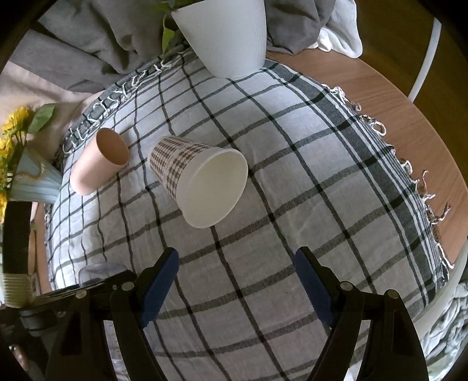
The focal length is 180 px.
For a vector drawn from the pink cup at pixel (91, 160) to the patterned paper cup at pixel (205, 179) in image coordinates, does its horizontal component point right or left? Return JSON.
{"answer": "right"}
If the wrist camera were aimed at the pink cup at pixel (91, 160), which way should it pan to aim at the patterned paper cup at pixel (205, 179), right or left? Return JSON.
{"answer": "right"}
